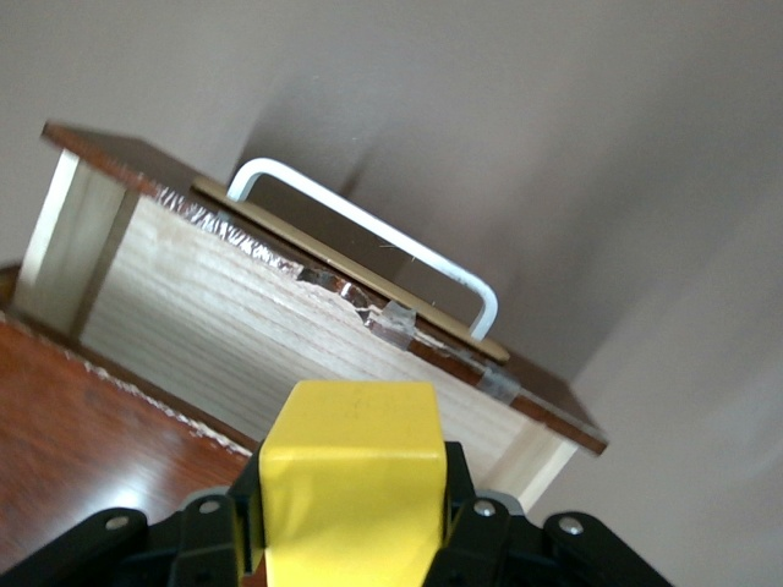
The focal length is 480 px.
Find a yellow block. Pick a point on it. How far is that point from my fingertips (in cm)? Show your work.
Where the fingertips would meet: pixel (363, 467), depth ≈ 16.4 cm
Yellow block: pixel (351, 459), depth ≈ 12.5 cm
Ahead = object depth − fingertip depth = 12.5 − 16.4 = -3.9 cm
Right of the fingertips ≈ 0.0 cm
Down from the fingertips ≈ -1.6 cm
Total distance = √(ahead² + right² + down²) = √((-3.9)² + 0.0² + (-1.6)²) = 4.2 cm
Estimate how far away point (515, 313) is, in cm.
42.4
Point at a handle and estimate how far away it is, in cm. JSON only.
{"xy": [257, 168], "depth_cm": 25.7}
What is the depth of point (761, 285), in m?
0.398
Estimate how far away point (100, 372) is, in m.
0.238
